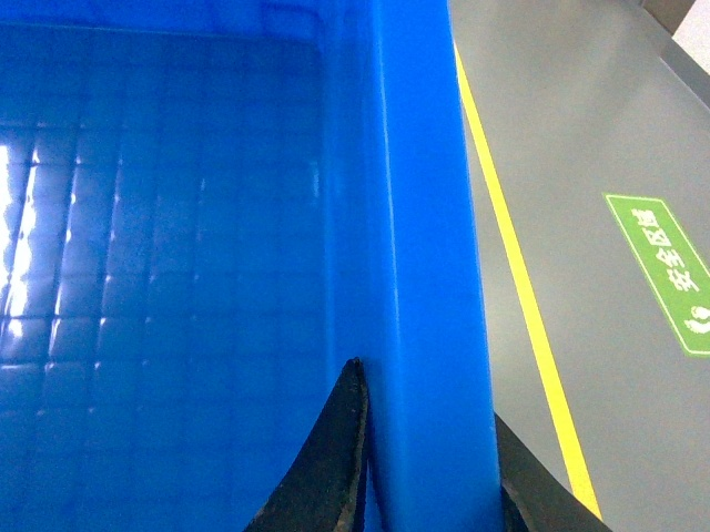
Query: Distance of the surface at column 22, row 327 relative to the surface at column 225, row 504?
Result: 126 mm
Query: distance camera the surface at column 225, row 504
Result: 197 mm
Query: Measured from the camera, is the surface at column 22, row 327 farther than the surface at column 529, row 464?
Result: yes
Query: Report the depth value at the surface at column 120, row 130.
Result: 235 mm
Query: distance from camera to the surface at column 580, row 493?
Result: 1062 mm
Query: Please tell me the depth of the surface at column 132, row 73 as seen from the camera.
Result: 241 mm
